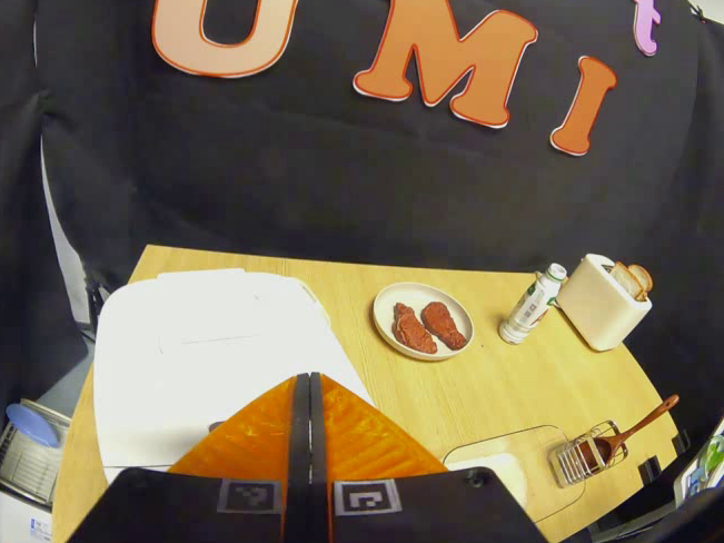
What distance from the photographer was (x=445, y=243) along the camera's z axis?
0.884m

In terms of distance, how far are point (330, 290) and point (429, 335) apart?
0.716 feet

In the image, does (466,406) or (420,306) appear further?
(420,306)

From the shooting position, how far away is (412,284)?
2.421ft

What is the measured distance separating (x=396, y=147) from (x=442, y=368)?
49.1cm

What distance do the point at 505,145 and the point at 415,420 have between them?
25.48 inches

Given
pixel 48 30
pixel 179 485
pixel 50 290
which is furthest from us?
pixel 50 290

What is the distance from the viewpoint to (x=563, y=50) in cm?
55.2

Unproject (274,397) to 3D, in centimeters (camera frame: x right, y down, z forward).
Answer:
(-3.3, 5.7, 13.0)

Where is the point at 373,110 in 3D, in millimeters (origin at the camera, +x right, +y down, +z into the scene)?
(31, -349, 625)

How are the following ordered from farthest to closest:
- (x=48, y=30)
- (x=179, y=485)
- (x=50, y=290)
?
1. (x=50, y=290)
2. (x=48, y=30)
3. (x=179, y=485)

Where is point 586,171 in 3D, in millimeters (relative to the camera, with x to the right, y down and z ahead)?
(612, -271, 778)

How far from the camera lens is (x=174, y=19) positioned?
0.431 meters

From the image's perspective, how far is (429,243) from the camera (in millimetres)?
877

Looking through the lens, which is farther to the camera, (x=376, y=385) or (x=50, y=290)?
(x=50, y=290)

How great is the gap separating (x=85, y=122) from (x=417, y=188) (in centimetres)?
77.7

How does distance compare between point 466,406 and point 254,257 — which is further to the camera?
point 254,257

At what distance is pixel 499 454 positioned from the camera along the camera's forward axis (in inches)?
17.79

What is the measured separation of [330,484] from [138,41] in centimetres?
80.7

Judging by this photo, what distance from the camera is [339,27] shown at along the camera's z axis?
19.62 inches

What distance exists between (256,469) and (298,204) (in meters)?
0.718

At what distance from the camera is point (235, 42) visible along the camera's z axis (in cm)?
49.2

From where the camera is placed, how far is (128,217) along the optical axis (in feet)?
2.467
